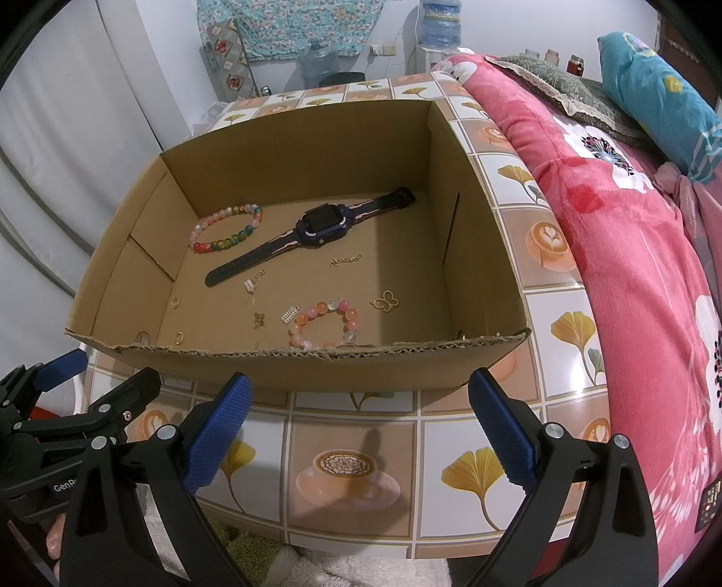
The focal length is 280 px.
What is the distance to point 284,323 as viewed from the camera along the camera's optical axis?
9.14 inches

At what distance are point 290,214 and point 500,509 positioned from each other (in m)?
0.341

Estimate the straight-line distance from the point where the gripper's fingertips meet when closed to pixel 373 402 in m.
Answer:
0.079

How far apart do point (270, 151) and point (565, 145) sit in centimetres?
39.3

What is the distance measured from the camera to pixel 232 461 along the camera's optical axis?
0.596 feet

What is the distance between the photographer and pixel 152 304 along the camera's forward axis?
0.766 feet

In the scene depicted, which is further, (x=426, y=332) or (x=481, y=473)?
(x=426, y=332)

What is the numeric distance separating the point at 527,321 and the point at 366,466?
0.151 metres

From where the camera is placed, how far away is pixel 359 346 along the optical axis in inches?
8.53

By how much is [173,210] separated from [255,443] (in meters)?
0.268

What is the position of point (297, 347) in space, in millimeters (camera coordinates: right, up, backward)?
(-48, -38, -216)

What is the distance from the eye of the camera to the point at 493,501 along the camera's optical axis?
143 millimetres

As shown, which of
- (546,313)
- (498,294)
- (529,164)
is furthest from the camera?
(529,164)

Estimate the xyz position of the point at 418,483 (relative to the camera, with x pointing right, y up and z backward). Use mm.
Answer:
(44, -132, -164)

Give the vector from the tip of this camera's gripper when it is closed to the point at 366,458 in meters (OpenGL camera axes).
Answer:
(0.005, -0.079, -0.049)

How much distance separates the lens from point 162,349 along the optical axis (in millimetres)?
111

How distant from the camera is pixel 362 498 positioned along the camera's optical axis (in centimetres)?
16.4

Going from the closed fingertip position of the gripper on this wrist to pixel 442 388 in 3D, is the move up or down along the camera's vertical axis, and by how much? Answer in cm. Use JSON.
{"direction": "down", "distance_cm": 3.0}

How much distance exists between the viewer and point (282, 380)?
160 millimetres

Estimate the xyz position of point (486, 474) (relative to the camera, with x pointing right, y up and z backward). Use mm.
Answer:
(92, -126, -155)

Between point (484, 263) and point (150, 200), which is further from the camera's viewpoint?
point (150, 200)

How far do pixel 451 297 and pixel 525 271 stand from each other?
0.084m

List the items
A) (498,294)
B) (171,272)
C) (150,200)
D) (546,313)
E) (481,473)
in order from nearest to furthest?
(498,294), (481,473), (546,313), (150,200), (171,272)

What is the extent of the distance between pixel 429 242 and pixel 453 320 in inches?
3.28

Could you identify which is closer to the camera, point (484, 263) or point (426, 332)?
point (484, 263)

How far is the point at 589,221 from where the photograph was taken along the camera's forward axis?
0.217 metres

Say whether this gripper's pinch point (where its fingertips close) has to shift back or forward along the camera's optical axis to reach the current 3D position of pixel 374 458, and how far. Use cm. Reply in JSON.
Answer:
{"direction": "forward", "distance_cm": 4.8}
